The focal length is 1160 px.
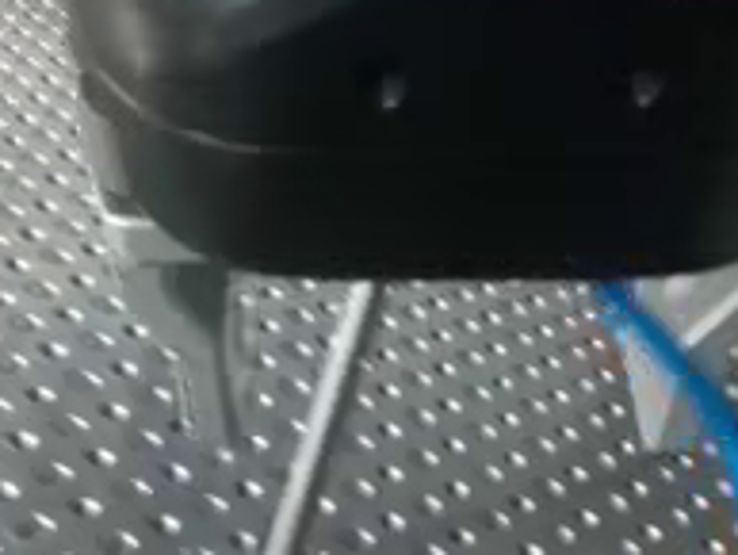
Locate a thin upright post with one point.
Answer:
(319, 434)

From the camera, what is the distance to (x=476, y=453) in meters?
0.348

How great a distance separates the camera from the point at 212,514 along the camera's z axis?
0.296m

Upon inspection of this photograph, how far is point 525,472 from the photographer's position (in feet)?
1.135

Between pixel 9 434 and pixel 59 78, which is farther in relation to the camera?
pixel 59 78

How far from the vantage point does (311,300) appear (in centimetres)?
39.3

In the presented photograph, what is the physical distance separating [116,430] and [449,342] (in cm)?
13.1

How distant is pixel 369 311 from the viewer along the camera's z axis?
238 mm

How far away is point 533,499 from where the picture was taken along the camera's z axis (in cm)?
33.6

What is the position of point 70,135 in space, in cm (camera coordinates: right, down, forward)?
(-11.3, -5.3, 44.4)

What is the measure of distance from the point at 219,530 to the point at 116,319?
0.091 meters

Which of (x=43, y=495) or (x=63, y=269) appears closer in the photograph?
(x=43, y=495)

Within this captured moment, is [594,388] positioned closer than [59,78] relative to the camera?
Yes

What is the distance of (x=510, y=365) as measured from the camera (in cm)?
39.6

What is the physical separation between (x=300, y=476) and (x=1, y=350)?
0.365 feet

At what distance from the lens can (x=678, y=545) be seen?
0.337 meters

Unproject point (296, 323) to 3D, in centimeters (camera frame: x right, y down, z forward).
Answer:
(-2.4, 1.5, 37.9)

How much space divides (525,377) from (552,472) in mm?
52
